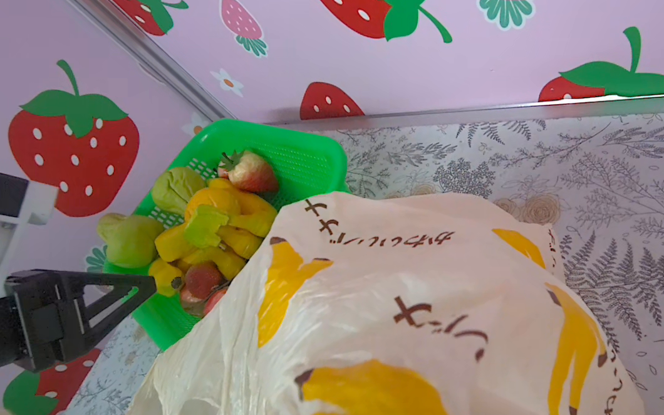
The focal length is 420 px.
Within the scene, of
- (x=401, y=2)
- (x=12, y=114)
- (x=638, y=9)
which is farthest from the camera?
(x=12, y=114)

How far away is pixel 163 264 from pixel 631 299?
0.55 m

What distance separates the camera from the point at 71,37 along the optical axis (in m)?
0.77

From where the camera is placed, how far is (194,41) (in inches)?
29.81

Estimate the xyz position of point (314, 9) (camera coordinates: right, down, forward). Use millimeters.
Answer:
(-17, -237, 552)

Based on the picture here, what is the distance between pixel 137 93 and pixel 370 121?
0.44m

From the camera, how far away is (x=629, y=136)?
358mm

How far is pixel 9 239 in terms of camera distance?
1.314 ft

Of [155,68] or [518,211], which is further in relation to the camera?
[155,68]

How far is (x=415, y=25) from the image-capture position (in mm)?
482

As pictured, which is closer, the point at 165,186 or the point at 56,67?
the point at 165,186

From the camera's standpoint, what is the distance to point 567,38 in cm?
38.7

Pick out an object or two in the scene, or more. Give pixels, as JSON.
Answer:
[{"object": "bag", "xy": [415, 294]}]

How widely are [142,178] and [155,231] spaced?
0.23m

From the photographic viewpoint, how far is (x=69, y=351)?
39.1cm

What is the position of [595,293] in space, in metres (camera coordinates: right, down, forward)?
(0.218, 0.067, 0.312)

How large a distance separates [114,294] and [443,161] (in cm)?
36.4

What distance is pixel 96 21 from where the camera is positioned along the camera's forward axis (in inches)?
30.73
